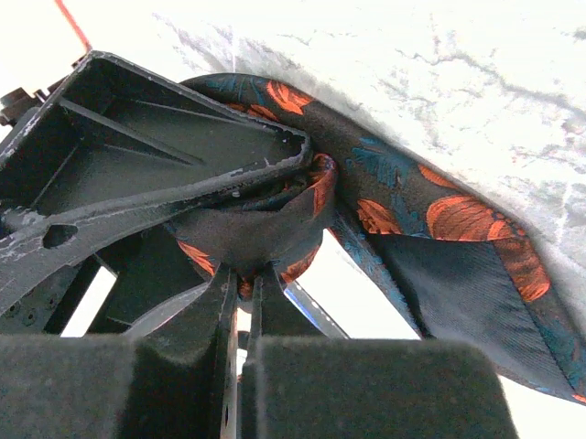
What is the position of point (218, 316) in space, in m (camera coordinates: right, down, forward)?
(-0.017, 0.022, 0.088)

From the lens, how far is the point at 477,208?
0.285 feet

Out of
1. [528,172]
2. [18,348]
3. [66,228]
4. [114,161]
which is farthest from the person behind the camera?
[114,161]

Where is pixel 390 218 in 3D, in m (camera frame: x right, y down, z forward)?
(0.027, 0.000, 0.114)

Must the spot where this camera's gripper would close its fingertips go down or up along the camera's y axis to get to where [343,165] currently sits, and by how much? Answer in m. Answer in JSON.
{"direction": "up", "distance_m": 0.034}

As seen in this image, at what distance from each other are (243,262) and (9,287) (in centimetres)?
6.6

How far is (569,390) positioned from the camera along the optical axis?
0.10 m

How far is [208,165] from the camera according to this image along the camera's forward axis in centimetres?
12.2

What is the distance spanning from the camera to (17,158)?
0.362ft

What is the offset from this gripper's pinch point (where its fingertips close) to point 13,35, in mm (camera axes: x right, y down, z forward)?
(-264, -203, 226)

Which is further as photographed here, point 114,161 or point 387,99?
point 114,161

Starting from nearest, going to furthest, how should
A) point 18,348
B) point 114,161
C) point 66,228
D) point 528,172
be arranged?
point 18,348 < point 528,172 < point 66,228 < point 114,161

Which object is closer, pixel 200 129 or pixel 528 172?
pixel 528 172

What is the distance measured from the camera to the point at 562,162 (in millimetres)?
68

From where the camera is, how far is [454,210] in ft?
0.30

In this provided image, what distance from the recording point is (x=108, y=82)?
0.13m

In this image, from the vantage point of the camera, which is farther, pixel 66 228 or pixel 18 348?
pixel 66 228

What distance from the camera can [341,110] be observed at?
4.38 inches

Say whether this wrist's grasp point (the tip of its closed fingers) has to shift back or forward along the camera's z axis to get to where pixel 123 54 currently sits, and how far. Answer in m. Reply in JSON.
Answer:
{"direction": "forward", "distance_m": 0.162}

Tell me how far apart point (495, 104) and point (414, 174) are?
27 millimetres

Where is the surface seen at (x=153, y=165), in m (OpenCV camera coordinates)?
(-0.045, -0.017, 0.124)

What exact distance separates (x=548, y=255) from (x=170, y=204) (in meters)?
0.09

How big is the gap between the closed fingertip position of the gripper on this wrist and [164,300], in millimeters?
45

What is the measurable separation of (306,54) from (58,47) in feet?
1.39

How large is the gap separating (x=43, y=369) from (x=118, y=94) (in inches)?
5.00

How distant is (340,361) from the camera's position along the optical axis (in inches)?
1.27

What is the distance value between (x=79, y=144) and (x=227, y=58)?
0.206 feet
